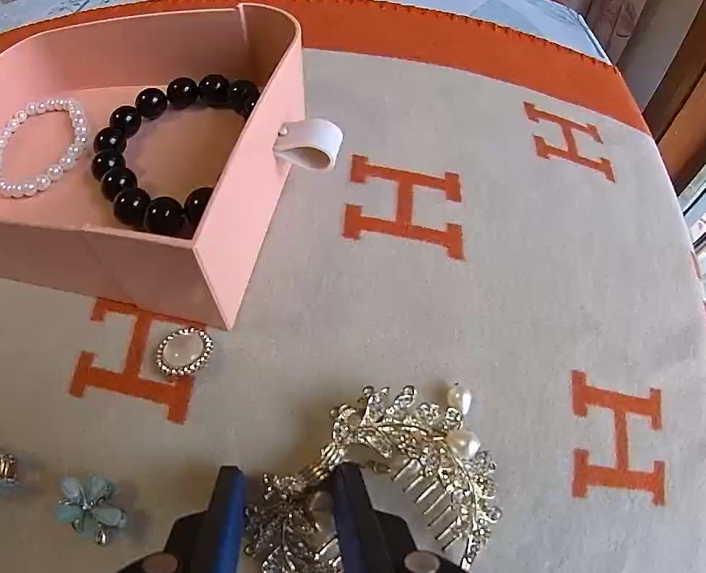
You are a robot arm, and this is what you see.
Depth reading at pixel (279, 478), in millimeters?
Looks like 120mm.
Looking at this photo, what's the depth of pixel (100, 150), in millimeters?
169mm, roughly.
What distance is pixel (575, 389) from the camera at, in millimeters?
144mm from the camera.
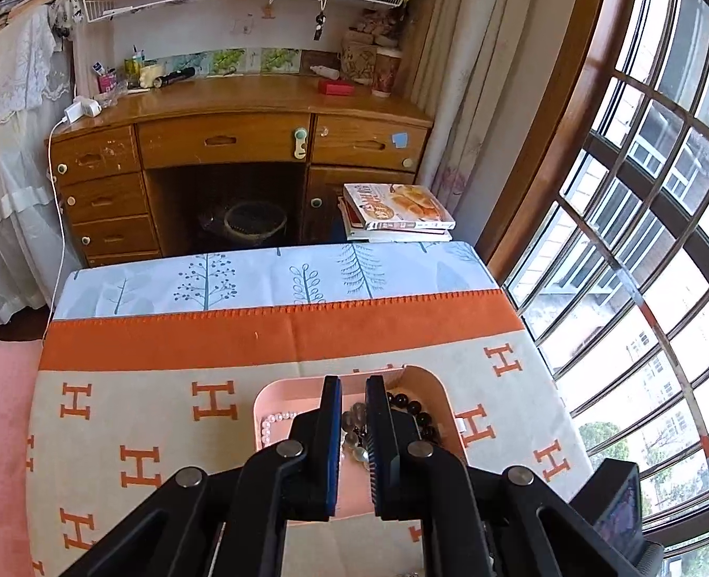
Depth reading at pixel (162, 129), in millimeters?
Looks like 692mm.
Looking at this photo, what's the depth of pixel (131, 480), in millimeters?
212mm, roughly.
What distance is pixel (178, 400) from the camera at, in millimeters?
281mm from the camera.
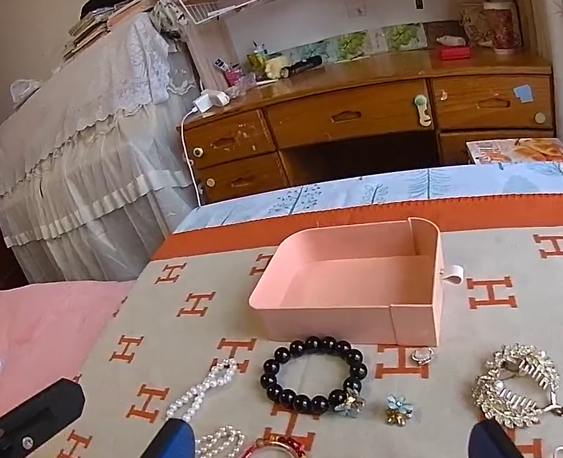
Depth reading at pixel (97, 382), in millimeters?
Looks like 431mm.
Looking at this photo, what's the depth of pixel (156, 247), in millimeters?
1583mm, roughly.
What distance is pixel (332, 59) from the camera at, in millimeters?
1535mm from the camera.
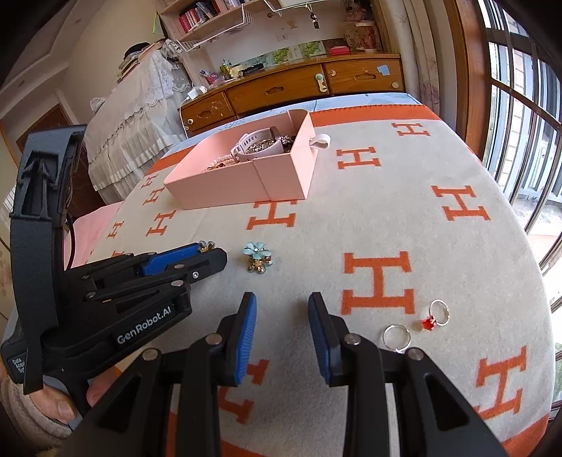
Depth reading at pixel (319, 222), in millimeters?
Looks like 173mm.
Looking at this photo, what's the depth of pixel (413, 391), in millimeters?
50mm, roughly.
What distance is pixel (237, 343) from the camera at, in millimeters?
75mm from the camera.
